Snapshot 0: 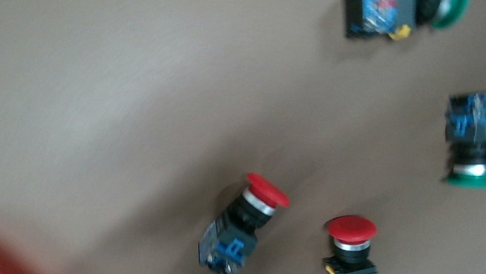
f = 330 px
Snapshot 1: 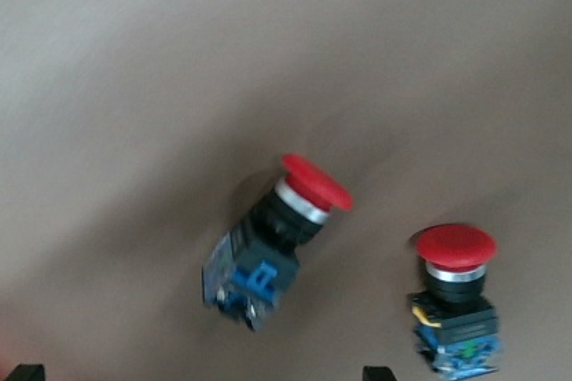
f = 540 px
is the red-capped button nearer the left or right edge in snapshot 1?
right

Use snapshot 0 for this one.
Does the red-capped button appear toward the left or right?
right

